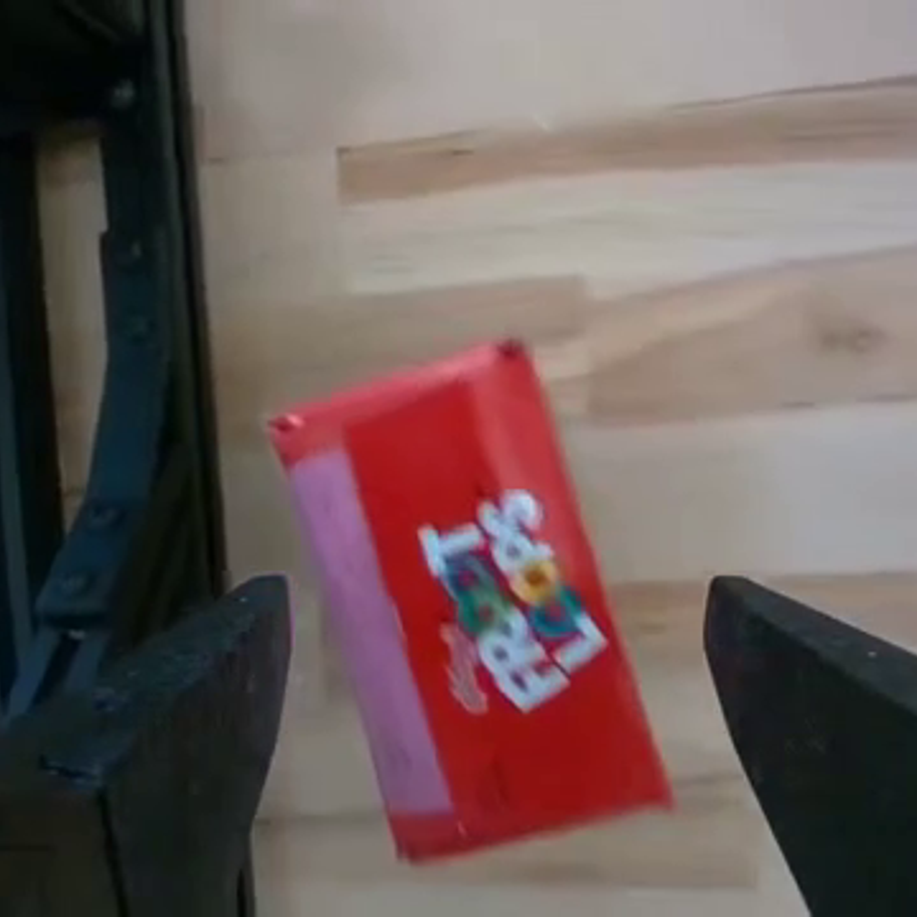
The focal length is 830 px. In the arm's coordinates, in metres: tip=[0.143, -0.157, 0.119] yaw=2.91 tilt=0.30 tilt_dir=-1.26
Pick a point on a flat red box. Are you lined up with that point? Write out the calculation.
Flat red box: at (469, 604)
Where the gripper would land: (518, 547)
Gap right in the picture ≈ -0.009 m
Gap up in the picture ≈ -0.010 m
Picture right, in the arm's axes = (cos(yaw), sin(yaw)) = (cos(2.91), sin(2.91)) = (-0.973, 0.230)
Picture up, in the arm's axes = (-sin(yaw), cos(yaw)) = (-0.230, -0.973)
Move = gap right * picture right + gap up * picture up = -0.009 * (-0.973, 0.230) + (-0.010) * (-0.230, -0.973) = (0.011, 0.008) m
Goal = tip + move = (0.143, -0.157) + (0.011, 0.008) = (0.154, -0.149) m
Length of the move = sqrt(0.011^2 + 0.008^2) = 0.014 m
Lined up (within 0.02 m)? 0.014 < 0.02, so yes
